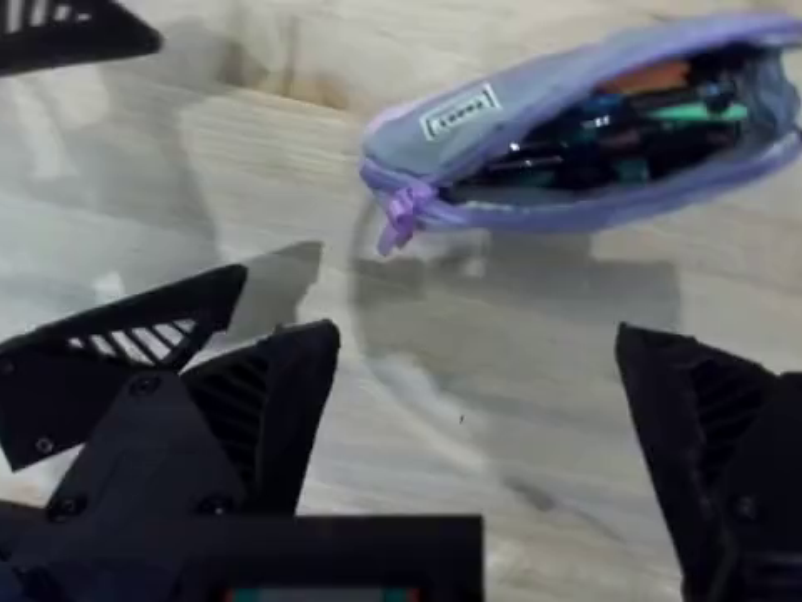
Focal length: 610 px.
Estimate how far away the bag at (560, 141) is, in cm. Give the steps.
Actual span ≈ 21.4 cm
Opposite edges: (368, 185), (792, 88)
Span in the image = sqrt((792 - 368)^2 + (185 - 88)^2) = 435 px
Distance from the camera = focal length * actual span / span in the image = 610 * 21.4 / 435 = 30.0 cm
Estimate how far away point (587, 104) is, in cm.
31.9
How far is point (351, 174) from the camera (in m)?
0.361
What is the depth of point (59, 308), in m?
0.376
